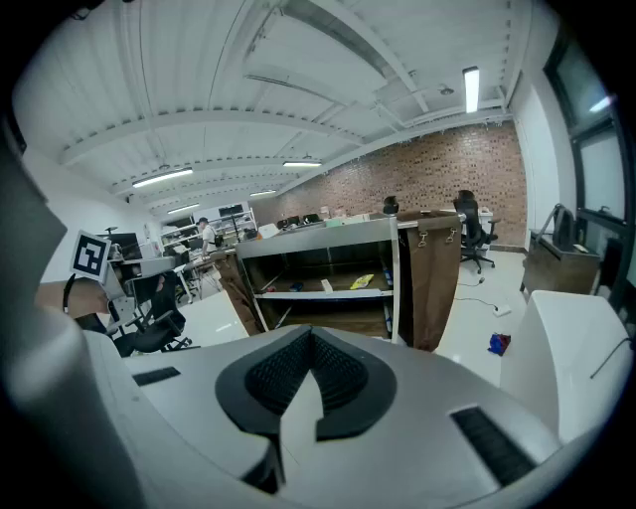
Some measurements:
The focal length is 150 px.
Operator: Is there a cart in this image? Answer yes or no.
Robot: Yes
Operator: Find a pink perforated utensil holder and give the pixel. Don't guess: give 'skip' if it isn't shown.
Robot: skip
Operator: What's the range from the camera to the point at <337, 130>?
Robot: About 2.77 m
